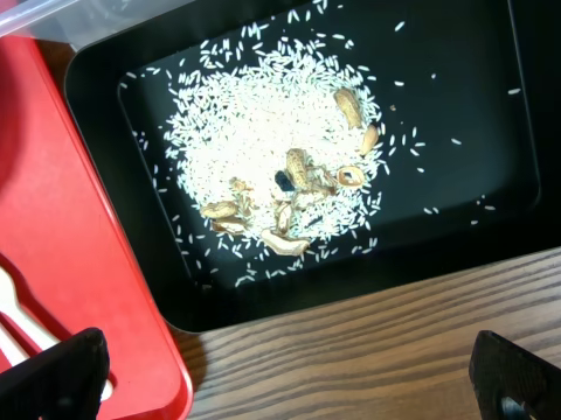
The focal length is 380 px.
The gripper's remaining advance to be level with the black tray at [496, 46] is 0.17 meters.
The gripper's remaining advance to be level with the white utensil handle at [9, 348] is 0.16 meters.
The gripper's remaining advance to be level with the red tray at [33, 222] is 0.18 meters.
